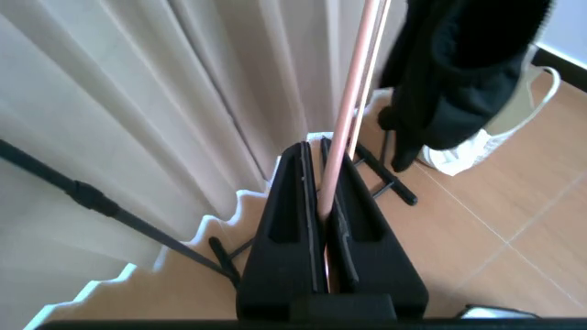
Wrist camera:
Relative to the camera, the point at (210, 224) sits at a depth of 1.33 m.
Relative to the camera, the point at (467, 295) sits at a depth of 1.03 m.
Relative to the camera, the point at (150, 267) sits at a depth of 1.27 m.
Relative to the camera, the point at (294, 107) sits at a depth of 1.16 m.
